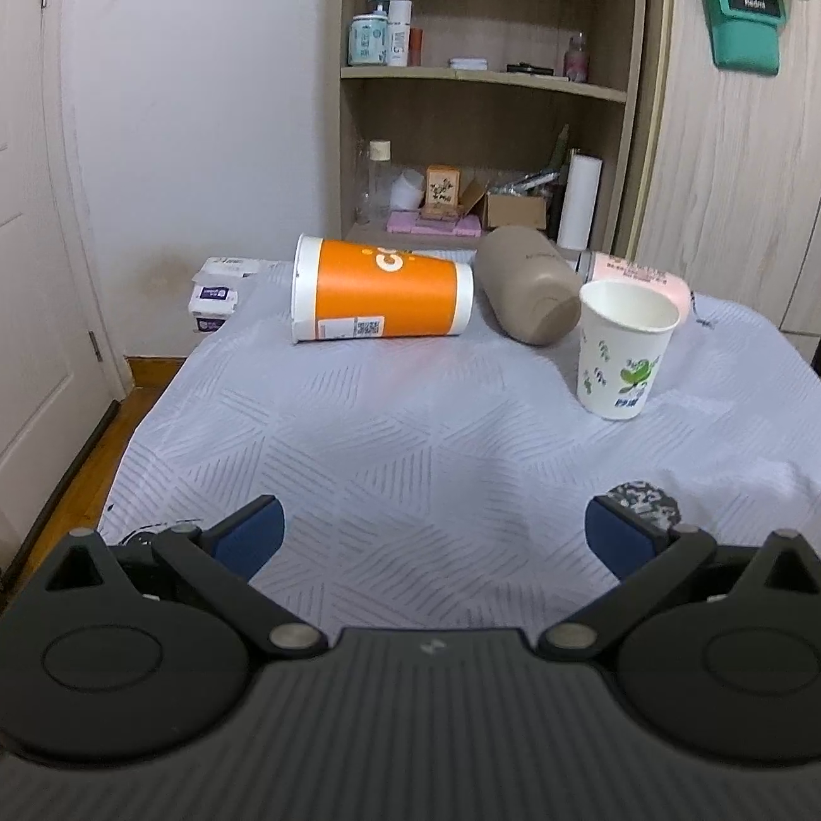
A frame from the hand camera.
Is the tan cup at pixel x=530, y=284 narrow enough for the jaws at an opening of 0.037 m? Answer yes or no.
=> no
Someone wants to drag the orange cup at pixel x=379, y=290 to the tan cup at pixel x=530, y=284. Do they drag it right or left in the picture?
=> right
Is the orange cup at pixel x=379, y=290 wider than what fits between fingers that open to 0.12 m? Answer yes or no.
=> no
